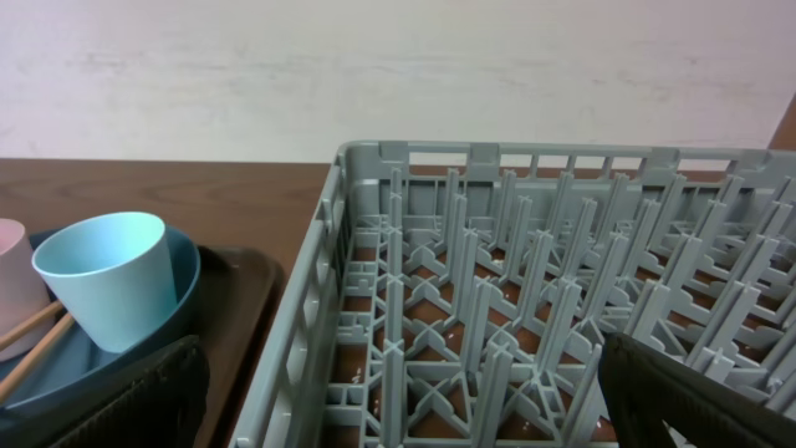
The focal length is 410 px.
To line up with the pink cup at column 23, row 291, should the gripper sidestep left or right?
left

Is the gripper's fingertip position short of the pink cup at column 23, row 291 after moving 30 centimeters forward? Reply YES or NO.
NO

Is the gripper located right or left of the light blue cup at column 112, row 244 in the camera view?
right

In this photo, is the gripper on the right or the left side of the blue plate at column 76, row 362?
right

